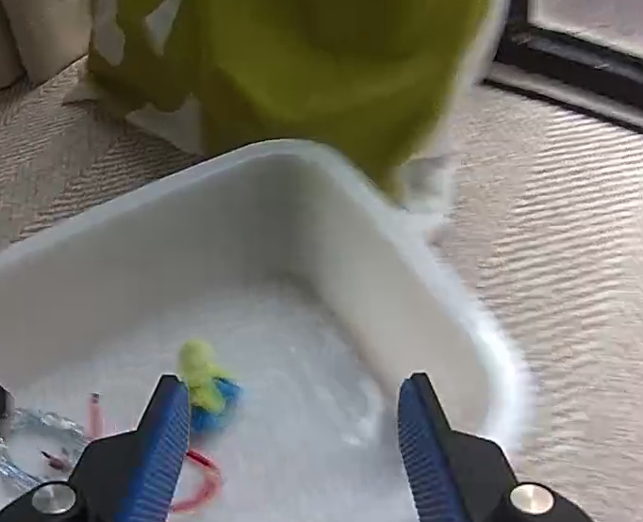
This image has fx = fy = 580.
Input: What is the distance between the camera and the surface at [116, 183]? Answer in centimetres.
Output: 41.2 centimetres, roughly.
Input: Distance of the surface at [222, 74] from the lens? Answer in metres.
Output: About 0.316 metres from the camera.
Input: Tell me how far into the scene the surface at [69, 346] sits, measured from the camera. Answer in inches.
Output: 11.9 inches or so.
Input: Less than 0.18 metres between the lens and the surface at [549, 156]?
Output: No
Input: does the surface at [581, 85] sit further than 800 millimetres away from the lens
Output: No
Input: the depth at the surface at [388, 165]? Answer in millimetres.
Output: 317 millimetres or so.
